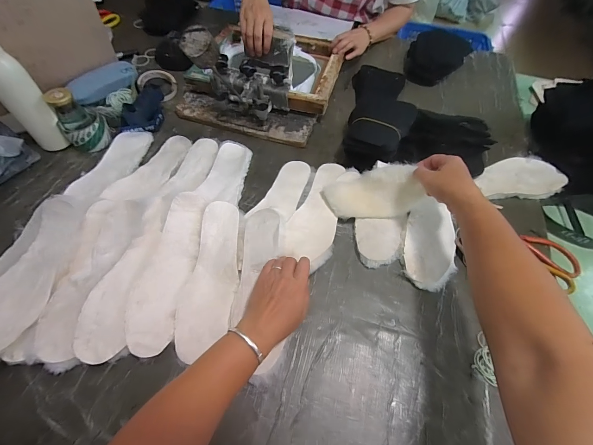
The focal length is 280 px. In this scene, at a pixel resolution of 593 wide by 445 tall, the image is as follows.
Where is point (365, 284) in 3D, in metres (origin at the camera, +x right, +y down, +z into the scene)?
(0.118, 0.107, 0.482)

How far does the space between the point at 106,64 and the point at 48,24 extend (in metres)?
0.116

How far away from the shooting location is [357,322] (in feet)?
1.478

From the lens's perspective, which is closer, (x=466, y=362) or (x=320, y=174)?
(x=466, y=362)

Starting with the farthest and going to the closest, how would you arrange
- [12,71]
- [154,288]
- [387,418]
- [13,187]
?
[13,187], [12,71], [154,288], [387,418]

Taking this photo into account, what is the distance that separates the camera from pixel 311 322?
449mm

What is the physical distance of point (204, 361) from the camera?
32.6cm

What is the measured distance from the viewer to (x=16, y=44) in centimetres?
52.8

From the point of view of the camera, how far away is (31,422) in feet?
1.222

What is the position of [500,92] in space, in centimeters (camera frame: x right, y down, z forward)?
(55.7, -35.5, 76.5)

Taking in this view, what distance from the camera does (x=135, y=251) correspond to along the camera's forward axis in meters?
0.472

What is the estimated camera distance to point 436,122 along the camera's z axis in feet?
1.967

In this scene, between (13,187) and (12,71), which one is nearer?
(12,71)

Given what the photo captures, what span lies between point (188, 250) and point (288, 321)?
224 mm

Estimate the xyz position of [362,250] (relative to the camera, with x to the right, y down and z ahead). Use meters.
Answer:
(0.119, 0.049, 0.500)

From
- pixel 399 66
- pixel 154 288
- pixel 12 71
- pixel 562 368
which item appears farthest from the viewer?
pixel 399 66

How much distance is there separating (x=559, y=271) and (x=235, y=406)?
563mm

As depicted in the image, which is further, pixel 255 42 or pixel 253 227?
pixel 255 42

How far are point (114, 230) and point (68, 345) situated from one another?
18.1 centimetres

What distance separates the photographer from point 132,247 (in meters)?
0.473

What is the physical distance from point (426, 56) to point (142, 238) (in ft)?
2.750

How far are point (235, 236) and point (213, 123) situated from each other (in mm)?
337

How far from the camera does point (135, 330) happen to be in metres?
0.414
